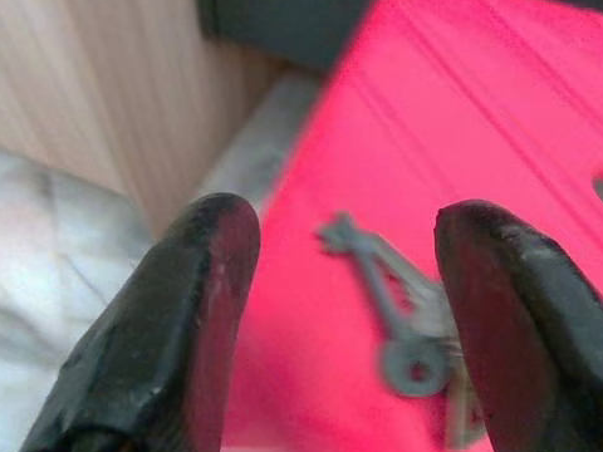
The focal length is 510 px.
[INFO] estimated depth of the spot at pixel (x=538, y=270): 6.6 centimeters.
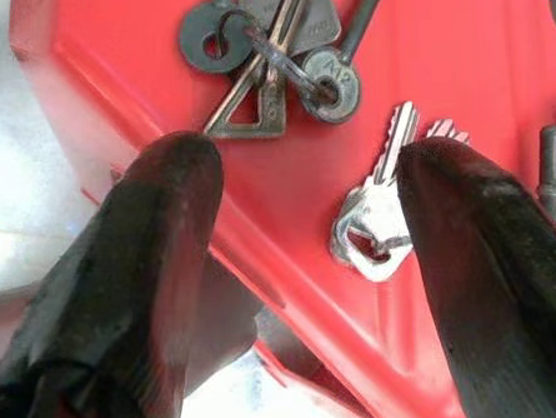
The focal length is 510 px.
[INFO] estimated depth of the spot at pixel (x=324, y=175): 12.9 centimeters.
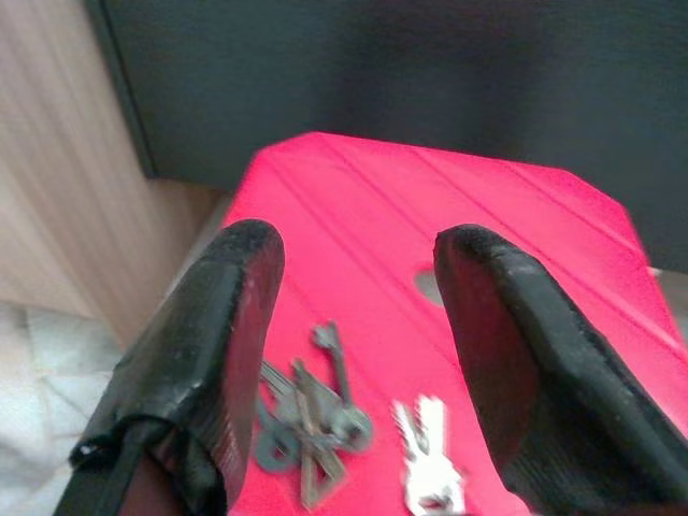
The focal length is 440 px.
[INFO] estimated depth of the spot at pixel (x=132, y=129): 54.3 centimeters.
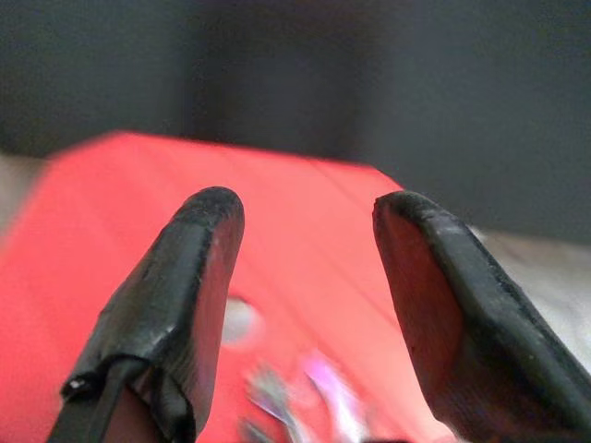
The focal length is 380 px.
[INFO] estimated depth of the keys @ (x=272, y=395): 16.6 centimeters.
